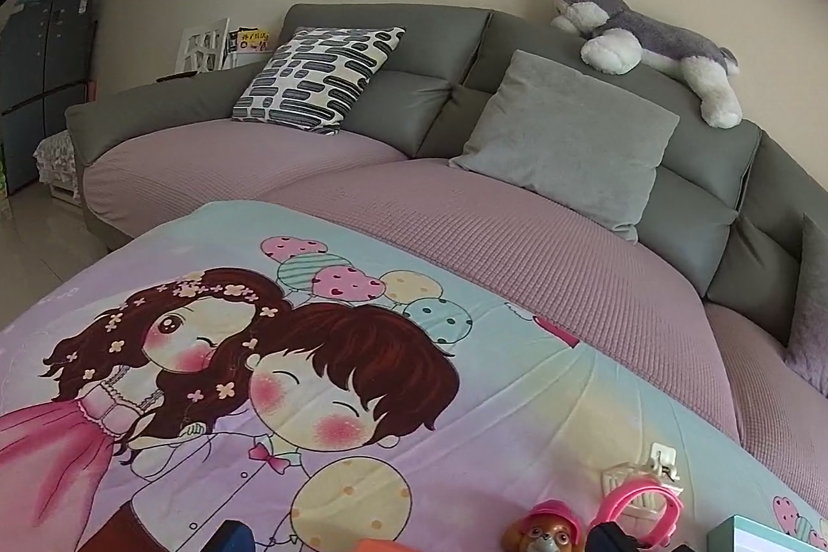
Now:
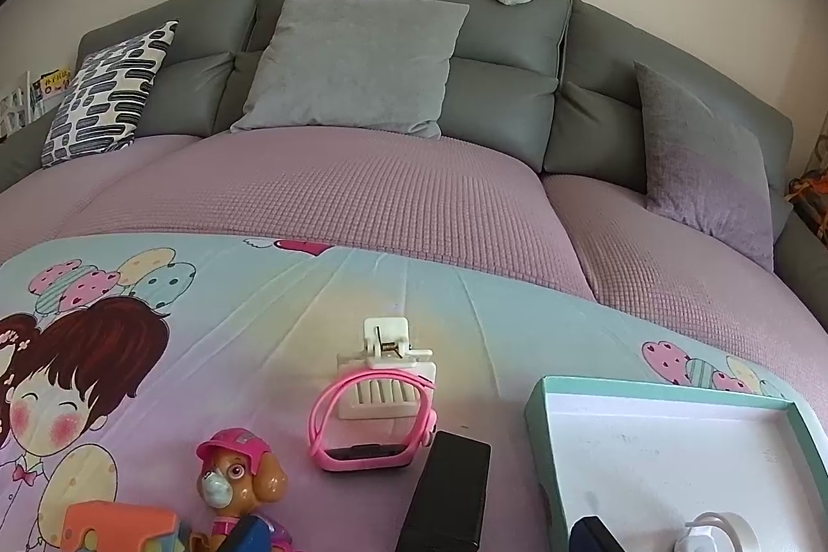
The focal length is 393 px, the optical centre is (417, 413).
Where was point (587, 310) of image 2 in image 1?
[745, 460]
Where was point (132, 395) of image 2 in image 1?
[430, 427]
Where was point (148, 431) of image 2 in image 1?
[449, 470]
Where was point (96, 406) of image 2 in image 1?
[384, 422]
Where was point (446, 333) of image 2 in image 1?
hidden
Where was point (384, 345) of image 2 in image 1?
[663, 468]
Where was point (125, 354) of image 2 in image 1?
[413, 380]
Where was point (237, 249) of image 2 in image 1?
[503, 311]
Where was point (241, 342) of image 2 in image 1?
[529, 414]
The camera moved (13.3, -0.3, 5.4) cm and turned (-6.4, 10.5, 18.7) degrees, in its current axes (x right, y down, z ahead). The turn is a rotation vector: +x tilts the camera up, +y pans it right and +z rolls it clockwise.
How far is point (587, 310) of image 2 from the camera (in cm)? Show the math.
Match in image 1: (745, 460)
Lens distortion: too large to triangulate
Depth by eye ≈ 31.1 cm
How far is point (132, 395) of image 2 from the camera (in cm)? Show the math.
Match in image 1: (430, 427)
Lens distortion: too large to triangulate
Depth by eye ≈ 19.2 cm
